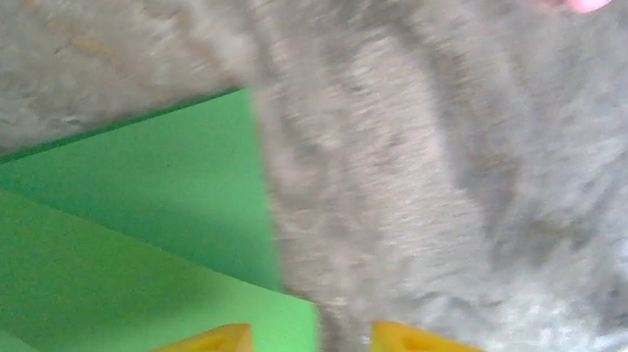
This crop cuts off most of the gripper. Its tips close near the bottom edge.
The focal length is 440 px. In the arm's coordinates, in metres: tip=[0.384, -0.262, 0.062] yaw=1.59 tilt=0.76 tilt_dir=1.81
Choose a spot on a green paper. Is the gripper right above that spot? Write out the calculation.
Green paper: at (130, 248)
Going straight down, the gripper lands at: (219, 283)
Gap right in the image ≈ -0.024 m
Gap up in the image ≈ 0.019 m
Image right, in the arm's axes = (cos(yaw), sin(yaw)) = (cos(1.59), sin(1.59)) = (-0.019, 1.000)
Image up, in the arm's axes = (-sin(yaw), cos(yaw)) = (-1.000, -0.019)
Move = gap right × image right + gap up × image up = -0.024 × (-0.019, 1.000) + 0.019 × (-1.000, -0.019) = (-0.019, -0.024) m
Target = tip + move = (0.384, -0.262) + (-0.019, -0.024) = (0.365, -0.286) m
Distance to move = √((-0.019)² + (-0.024)²) = 0.031 m
Lined up (within 0.02 m)? 0.031 ≥ 0.02, so no
